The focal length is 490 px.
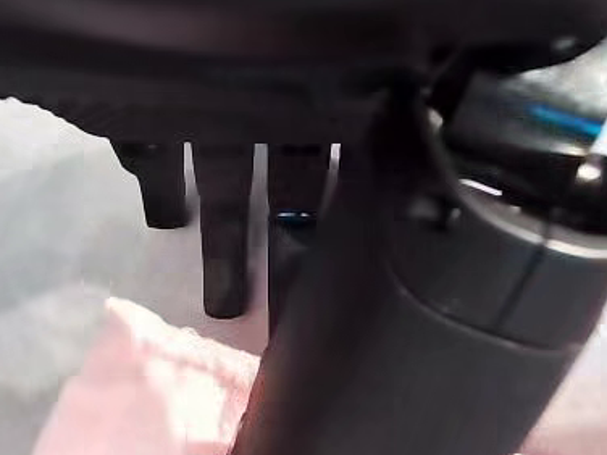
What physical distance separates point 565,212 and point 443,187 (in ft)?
0.05

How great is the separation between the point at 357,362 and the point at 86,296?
18.3cm

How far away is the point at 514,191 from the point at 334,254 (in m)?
0.02

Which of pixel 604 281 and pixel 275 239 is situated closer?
pixel 604 281

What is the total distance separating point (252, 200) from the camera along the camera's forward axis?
0.16 metres

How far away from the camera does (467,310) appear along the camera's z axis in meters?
0.05

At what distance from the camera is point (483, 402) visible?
0.06m

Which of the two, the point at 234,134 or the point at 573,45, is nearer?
the point at 573,45

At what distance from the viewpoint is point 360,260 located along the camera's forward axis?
6.1 centimetres

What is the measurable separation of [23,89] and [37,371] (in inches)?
8.63

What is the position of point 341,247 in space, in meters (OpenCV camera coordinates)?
(0.005, 0.003, 0.065)

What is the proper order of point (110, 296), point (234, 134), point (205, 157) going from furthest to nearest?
point (110, 296)
point (205, 157)
point (234, 134)

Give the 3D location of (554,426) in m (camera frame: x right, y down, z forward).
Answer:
(0.063, 0.050, 0.120)

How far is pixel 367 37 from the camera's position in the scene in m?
0.05

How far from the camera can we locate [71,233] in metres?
0.21

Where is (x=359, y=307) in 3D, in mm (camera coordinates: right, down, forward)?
(7, 10, 62)

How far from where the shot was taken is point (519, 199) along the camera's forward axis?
0.06m

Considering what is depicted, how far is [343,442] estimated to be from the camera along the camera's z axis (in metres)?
0.07

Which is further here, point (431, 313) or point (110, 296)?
point (110, 296)

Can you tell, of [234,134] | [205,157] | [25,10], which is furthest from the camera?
[205,157]

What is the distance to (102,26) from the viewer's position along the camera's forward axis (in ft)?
0.17

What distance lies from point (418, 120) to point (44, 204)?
212 millimetres

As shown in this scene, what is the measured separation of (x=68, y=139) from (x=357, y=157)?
0.18 metres
